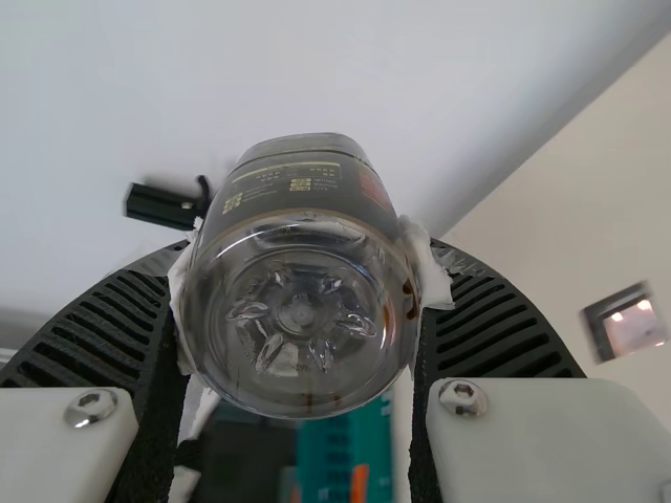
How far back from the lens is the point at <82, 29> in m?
0.435
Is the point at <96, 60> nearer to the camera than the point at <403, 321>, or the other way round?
point at <403, 321>
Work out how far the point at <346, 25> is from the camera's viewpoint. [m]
0.414
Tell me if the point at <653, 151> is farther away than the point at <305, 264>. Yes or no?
Yes
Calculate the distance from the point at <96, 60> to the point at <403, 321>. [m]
0.523
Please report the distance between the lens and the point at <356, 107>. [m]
0.497
